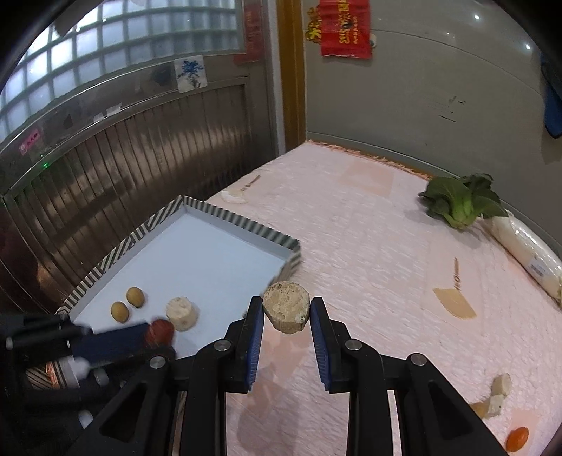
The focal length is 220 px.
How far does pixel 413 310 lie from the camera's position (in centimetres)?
20.6

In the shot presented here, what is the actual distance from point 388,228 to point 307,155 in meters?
0.291

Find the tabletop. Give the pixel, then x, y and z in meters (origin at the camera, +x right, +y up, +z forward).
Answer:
(369, 246), at (0.118, 0.004, 0.277)

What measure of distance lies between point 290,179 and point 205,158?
0.792 ft

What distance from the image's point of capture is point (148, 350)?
9.0 centimetres

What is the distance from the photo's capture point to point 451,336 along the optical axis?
17.5 centimetres

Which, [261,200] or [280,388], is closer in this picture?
[280,388]

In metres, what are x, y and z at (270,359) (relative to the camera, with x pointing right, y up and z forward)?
(-0.011, -0.103, 0.183)

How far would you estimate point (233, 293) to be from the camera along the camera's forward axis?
235 mm

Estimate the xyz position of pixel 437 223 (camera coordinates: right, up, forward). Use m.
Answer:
(0.269, 0.044, 0.304)

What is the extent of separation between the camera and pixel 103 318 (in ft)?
0.674

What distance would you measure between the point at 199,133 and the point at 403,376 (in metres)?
0.550

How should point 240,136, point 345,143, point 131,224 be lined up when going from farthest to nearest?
point 345,143 → point 240,136 → point 131,224

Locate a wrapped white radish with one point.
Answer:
(527,246)

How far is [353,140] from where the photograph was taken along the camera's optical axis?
62.4 centimetres

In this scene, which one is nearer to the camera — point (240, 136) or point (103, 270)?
point (103, 270)

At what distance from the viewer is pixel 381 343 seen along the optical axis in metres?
0.185

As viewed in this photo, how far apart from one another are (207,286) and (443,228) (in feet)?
1.237

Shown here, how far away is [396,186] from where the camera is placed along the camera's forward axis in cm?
38.4
